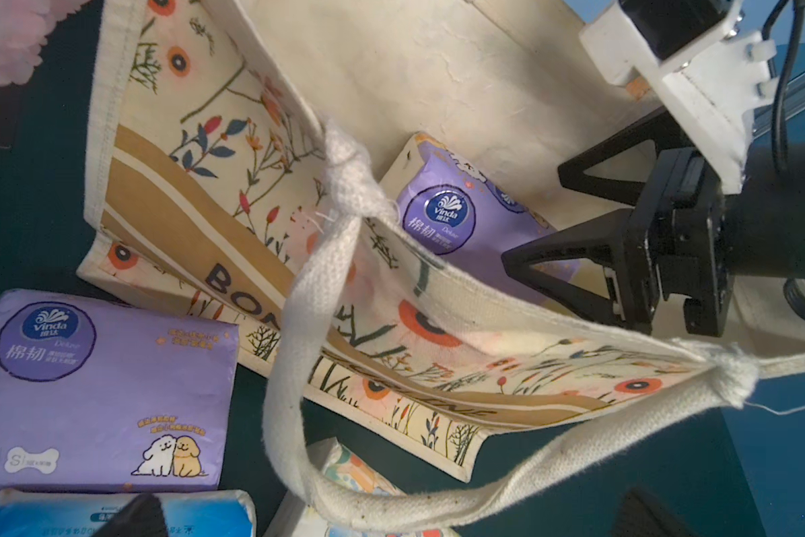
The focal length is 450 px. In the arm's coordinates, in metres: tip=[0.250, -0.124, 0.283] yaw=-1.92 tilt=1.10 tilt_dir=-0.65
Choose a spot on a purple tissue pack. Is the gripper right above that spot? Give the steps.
Purple tissue pack: pixel (101, 385)
Spot straight below the gripper: (202, 501)
Offset right in the picture ≈ -0.063 m
Offset up in the picture ≈ 0.051 m
Picture right, in the arm's axes = (cos(yaw), sin(yaw)) = (cos(-1.92), sin(-1.92)) = (-0.342, -0.940)
Picture up, in the arm's axes = (-sin(yaw), cos(yaw)) = (0.940, -0.342)
Move = offset right × picture right + offset up × picture up = -0.063 × (-0.342, -0.940) + 0.051 × (0.940, -0.342) = (0.069, 0.042) m
New position = tip + move = (0.250, -0.124) + (0.069, 0.042) = (0.319, -0.082) m
Distance to move = √(0.069² + 0.042²) = 0.081 m
Lined up (within 0.02 m)? 0.081 ≥ 0.02, so no
